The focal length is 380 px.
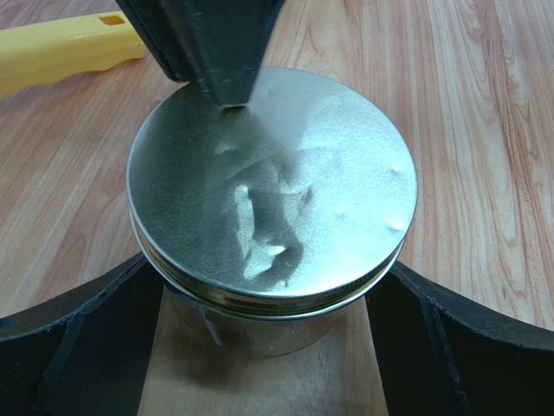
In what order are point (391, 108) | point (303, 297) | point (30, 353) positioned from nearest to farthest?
point (30, 353) < point (303, 297) < point (391, 108)

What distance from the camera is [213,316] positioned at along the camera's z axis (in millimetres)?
104

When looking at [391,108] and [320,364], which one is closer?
[320,364]

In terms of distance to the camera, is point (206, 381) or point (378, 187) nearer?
point (378, 187)

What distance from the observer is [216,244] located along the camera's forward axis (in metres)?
0.090

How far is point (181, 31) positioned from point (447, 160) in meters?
0.158

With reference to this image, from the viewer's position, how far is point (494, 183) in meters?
0.192

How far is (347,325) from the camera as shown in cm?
15.0

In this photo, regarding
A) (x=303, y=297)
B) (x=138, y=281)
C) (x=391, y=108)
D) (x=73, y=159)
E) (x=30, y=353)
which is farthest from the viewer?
(x=391, y=108)

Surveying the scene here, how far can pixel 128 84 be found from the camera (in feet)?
0.691

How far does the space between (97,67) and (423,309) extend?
7.94 inches

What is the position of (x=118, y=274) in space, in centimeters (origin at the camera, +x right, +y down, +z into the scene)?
(-4.7, 2.0, 11.0)

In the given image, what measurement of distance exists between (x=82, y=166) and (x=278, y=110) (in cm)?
11.6

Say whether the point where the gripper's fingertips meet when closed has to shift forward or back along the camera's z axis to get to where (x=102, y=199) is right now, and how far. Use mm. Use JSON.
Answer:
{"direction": "forward", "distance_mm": 23}

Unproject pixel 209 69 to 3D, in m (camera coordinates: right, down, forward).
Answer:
(-0.017, -0.035, 0.095)

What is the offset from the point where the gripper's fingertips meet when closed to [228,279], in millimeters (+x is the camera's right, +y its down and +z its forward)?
(-6, -4, -63)

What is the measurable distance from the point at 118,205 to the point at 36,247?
3.8 centimetres

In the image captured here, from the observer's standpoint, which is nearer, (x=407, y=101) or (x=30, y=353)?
(x=30, y=353)

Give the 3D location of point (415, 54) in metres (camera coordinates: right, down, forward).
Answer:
(0.088, -0.098, 0.241)

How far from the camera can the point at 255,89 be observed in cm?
12.0

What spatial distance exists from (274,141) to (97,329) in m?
0.067

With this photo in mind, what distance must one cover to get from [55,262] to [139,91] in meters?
0.105

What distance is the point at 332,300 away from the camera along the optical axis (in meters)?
0.093

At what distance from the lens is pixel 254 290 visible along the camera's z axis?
85 mm

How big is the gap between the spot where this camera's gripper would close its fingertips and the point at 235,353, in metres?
0.038

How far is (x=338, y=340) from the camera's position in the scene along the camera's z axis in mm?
147

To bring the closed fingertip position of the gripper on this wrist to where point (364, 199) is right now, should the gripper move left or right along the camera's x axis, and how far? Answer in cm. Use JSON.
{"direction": "right", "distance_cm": 2.8}
